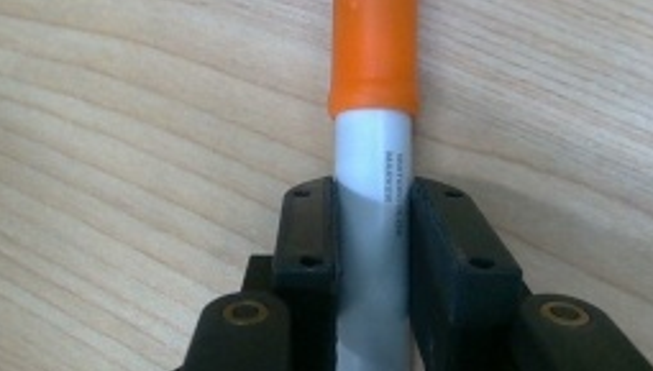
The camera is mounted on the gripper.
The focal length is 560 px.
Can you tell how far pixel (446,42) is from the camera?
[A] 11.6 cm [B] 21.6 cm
A
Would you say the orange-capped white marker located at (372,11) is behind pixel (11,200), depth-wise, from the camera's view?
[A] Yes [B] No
B
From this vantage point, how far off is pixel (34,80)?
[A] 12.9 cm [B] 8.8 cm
A
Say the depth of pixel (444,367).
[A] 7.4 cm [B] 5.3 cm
A
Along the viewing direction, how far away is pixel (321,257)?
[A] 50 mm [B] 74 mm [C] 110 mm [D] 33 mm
B
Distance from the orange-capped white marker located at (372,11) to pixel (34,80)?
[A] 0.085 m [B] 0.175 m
A
